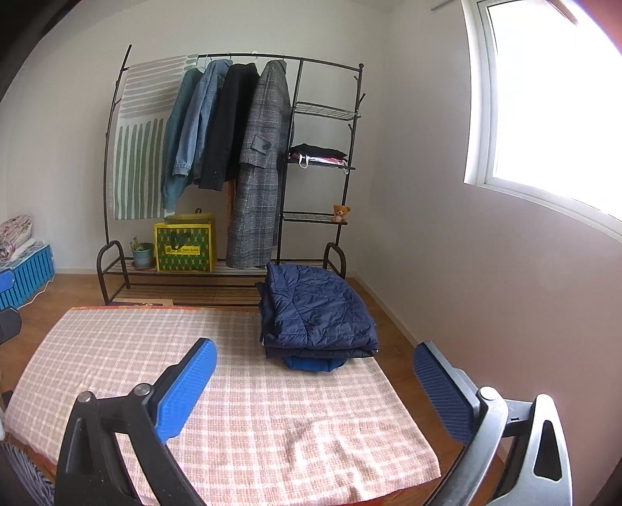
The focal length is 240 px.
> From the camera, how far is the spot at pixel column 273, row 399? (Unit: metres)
~0.506 m
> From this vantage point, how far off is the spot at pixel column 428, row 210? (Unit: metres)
~1.220 m
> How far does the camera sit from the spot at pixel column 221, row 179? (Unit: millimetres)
~933 mm
